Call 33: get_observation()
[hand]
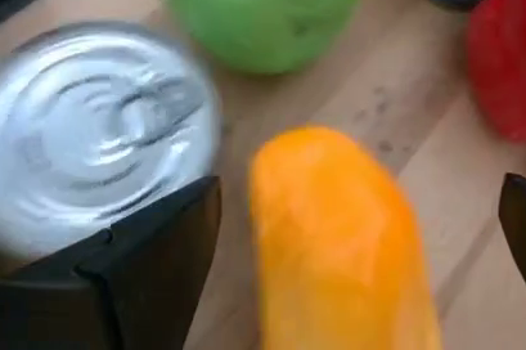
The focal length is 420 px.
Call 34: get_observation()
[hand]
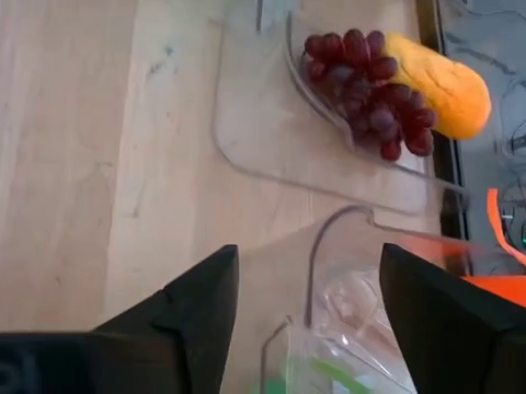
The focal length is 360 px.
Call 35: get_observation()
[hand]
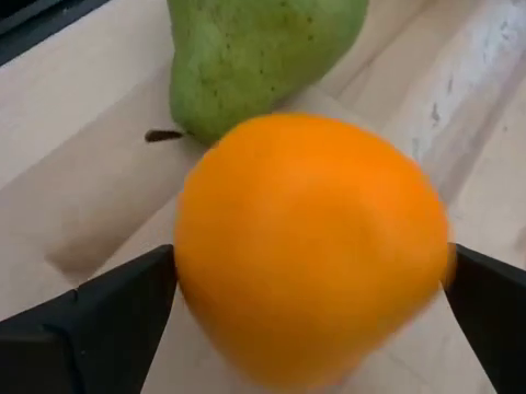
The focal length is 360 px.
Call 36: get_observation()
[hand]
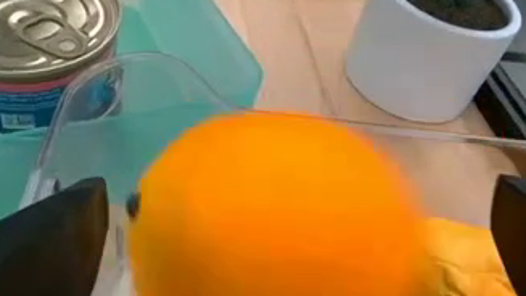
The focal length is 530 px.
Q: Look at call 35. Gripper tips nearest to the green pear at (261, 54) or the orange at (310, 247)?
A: the orange
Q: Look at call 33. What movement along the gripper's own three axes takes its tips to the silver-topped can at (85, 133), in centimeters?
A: 8.4 centimeters left, then 0.6 centimeters up, then 2.6 centimeters forward
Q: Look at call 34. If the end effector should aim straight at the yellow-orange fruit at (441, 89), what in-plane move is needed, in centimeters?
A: 12.9 centimeters right, then 3.8 centimeters up
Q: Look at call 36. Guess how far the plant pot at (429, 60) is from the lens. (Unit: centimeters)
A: roughly 30.9 centimeters
